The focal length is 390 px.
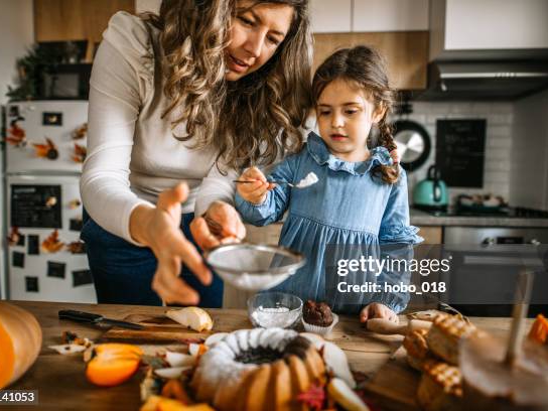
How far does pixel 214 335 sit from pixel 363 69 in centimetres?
95

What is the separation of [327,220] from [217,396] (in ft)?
2.55

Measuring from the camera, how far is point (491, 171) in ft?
10.2

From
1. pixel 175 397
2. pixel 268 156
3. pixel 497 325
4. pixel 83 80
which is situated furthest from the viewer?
pixel 83 80

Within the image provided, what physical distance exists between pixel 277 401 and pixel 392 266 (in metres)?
0.57

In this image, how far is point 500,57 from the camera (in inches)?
102

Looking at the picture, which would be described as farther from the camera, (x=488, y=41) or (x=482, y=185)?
(x=482, y=185)

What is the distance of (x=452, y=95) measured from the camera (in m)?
2.86

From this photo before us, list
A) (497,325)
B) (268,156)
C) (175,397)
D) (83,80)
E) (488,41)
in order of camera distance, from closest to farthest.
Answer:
(175,397)
(497,325)
(268,156)
(488,41)
(83,80)

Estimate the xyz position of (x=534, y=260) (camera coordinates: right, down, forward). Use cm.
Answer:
(77, 16, 117)

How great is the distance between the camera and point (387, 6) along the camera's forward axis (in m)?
2.74

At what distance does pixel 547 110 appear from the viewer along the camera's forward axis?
275 centimetres

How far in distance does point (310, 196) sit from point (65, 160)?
212cm

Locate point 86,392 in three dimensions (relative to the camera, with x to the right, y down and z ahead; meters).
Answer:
(-0.34, 0.34, 0.70)

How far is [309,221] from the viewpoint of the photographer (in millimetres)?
1311

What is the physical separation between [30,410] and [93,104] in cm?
72

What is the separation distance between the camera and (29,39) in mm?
3010

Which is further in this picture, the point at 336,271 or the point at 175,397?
the point at 336,271

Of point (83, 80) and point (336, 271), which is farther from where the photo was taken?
point (83, 80)

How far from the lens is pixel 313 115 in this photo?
1.46 m

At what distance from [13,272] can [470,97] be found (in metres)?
3.64

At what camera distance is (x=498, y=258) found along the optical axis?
1509 millimetres

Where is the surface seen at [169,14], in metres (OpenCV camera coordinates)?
(-0.30, -0.54, 1.11)
